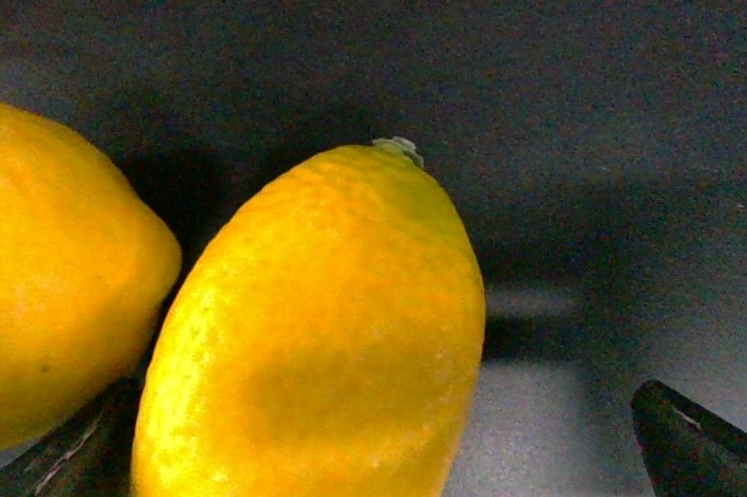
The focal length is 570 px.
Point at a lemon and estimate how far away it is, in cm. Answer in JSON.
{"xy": [308, 381], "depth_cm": 7.4}
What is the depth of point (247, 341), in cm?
7.4
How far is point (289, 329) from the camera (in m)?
0.074
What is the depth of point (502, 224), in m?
0.128
